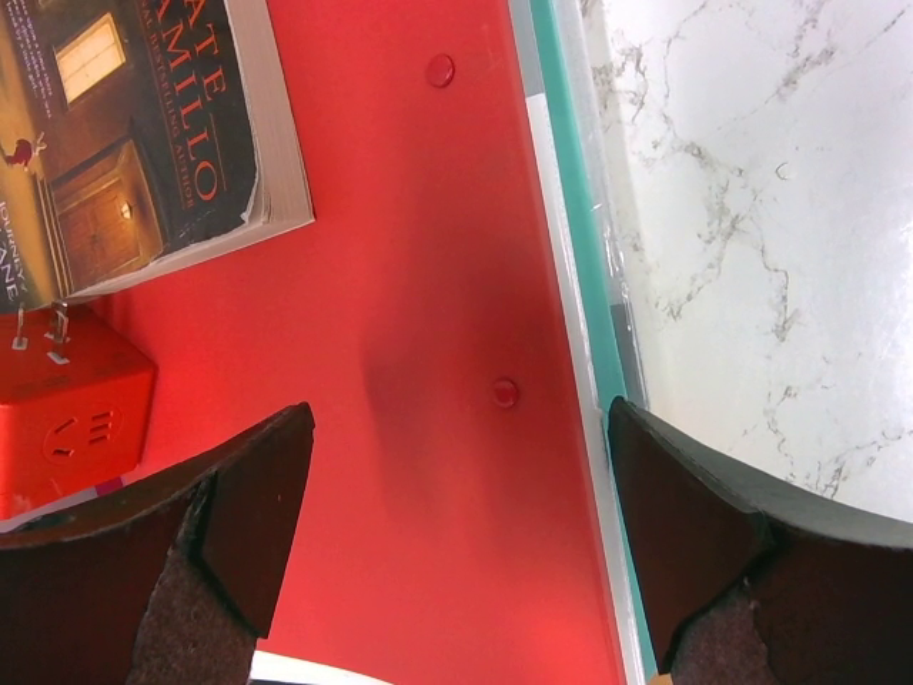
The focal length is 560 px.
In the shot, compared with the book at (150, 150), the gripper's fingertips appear lower.
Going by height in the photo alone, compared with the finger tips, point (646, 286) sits higher.
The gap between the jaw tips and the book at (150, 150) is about 5.5 inches.
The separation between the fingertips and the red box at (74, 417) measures 6.6 inches.
